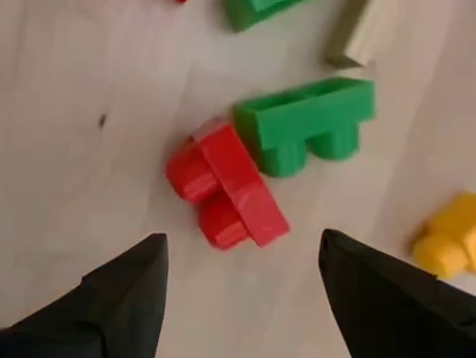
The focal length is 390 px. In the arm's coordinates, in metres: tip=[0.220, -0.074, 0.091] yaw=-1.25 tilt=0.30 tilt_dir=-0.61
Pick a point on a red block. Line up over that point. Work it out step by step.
Red block: pixel (226, 184)
Where the gripper would land: (185, 187)
Gap right in the image ≈ 0.019 m
Gap up in the image ≈ 0.002 m
Image right, in the arm's axes = (cos(yaw), sin(yaw)) = (cos(-1.25), sin(-1.25)) = (0.315, -0.949)
Image up, in the arm's axes = (-sin(yaw), cos(yaw)) = (0.949, 0.315)
Move = gap right · image right + gap up · image up = 0.019 · (0.315, -0.949) + 0.002 · (0.949, 0.315) = (0.008, -0.017) m
New position = tip + move = (0.220, -0.074) + (0.008, -0.017) = (0.228, -0.091) m
Distance to move = √(0.008² + (-0.017)²) = 0.019 m
Lined up before the move (within 0.02 m)? 0.019 < 0.02, so yes
